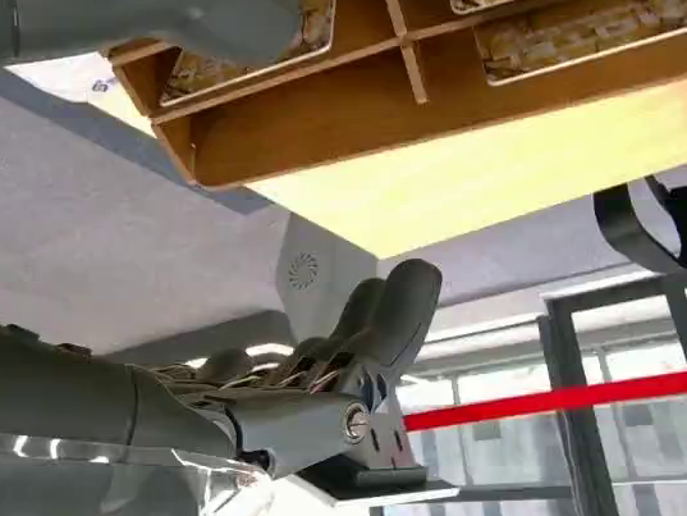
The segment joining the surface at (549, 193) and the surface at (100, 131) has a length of 1.3m.
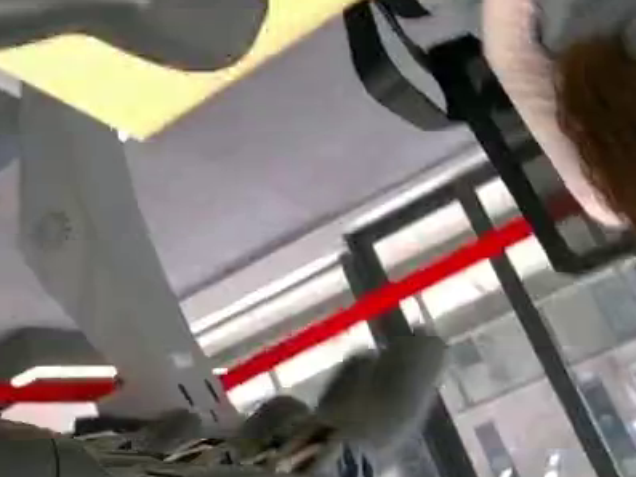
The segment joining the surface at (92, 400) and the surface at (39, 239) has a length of 0.3m.
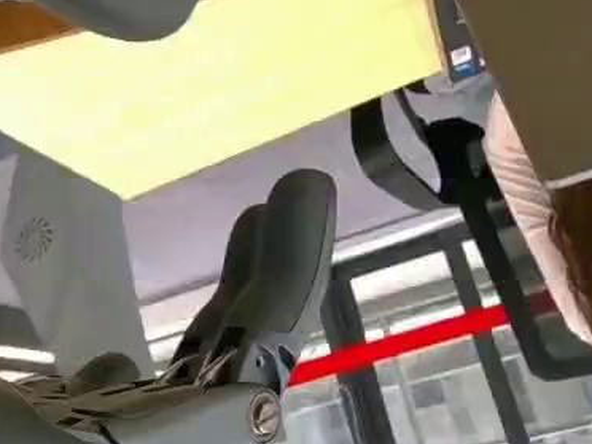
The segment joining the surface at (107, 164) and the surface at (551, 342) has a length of 0.8m.
